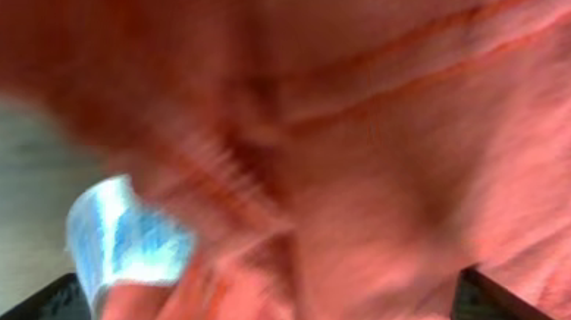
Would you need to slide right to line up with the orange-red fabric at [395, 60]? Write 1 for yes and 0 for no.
1
